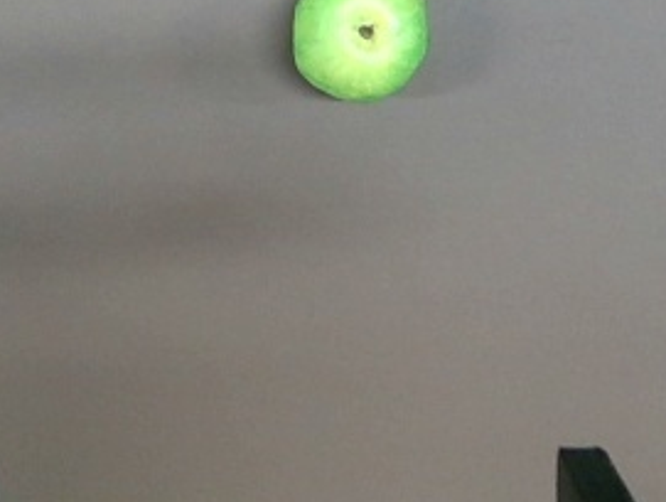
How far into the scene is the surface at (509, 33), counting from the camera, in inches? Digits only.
21.9
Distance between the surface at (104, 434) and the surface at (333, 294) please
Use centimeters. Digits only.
18.2
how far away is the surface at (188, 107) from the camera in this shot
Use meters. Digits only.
0.576
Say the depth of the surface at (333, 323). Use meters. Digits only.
0.623
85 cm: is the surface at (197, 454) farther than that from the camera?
Nope
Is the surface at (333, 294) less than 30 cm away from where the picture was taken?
Nope
